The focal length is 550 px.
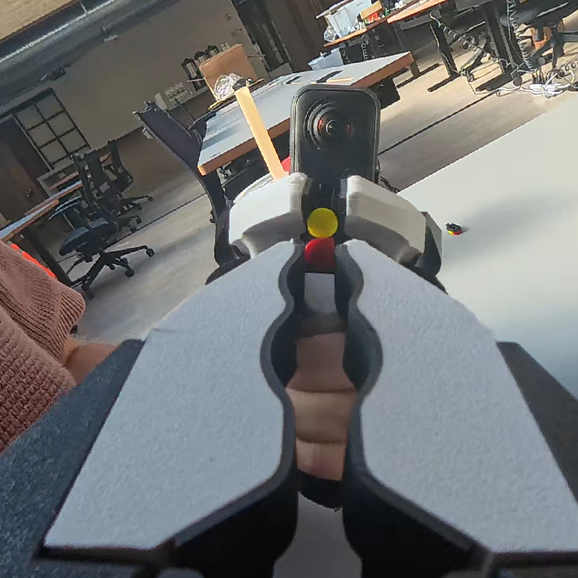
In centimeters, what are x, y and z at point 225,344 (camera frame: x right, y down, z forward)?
(-1.0, 0.9, 9.4)

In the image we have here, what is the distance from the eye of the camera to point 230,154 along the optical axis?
167.1cm

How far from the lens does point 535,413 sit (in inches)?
3.10

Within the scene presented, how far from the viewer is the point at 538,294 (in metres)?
0.38

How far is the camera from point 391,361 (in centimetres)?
8.9

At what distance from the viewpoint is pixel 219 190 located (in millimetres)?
2365

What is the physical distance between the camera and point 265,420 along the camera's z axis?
0.08 metres

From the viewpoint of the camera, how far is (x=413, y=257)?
0.18 metres

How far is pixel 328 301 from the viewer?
15.4 cm

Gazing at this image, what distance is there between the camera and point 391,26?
15.308ft
